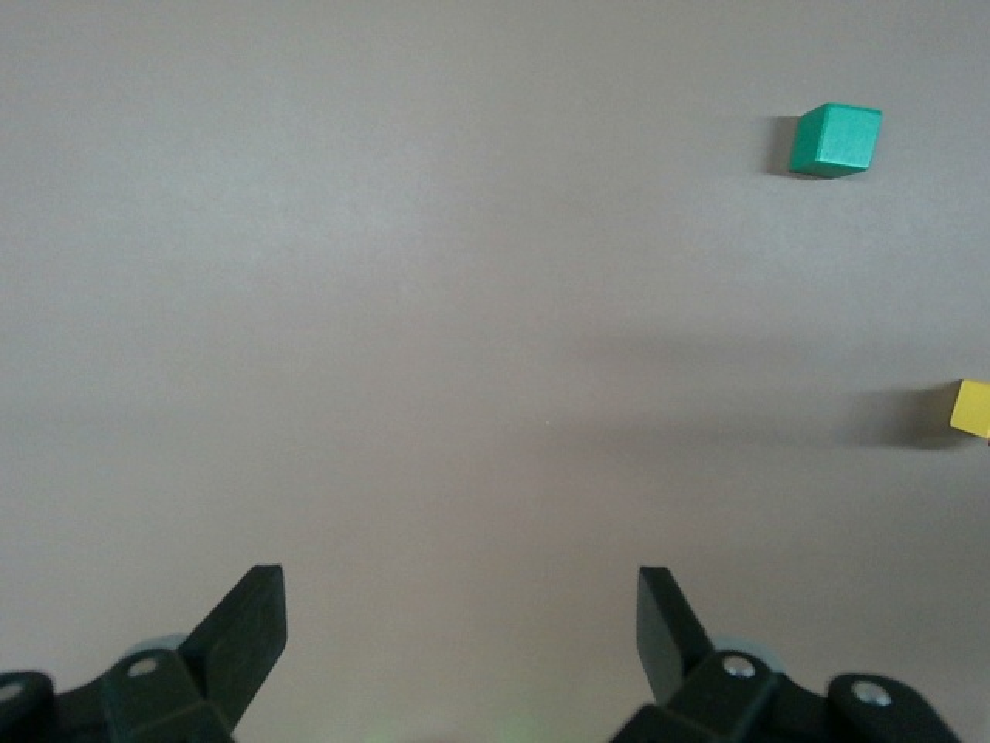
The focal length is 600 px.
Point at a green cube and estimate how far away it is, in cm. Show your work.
Pixel: (837, 132)
Edges: (797, 134), (873, 147)
Span in pixels = √((873 − 797)² + (147 − 134)²) = 77 px
True span ≈ 6.3 cm
Depth = focal length × true span ÷ span in pixels = 600 × 6.3 ÷ 77 = 49.1 cm
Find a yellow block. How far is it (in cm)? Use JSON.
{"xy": [967, 401], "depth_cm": 59.2}
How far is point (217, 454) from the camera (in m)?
0.609
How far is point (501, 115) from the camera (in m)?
0.552
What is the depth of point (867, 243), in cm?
57.3
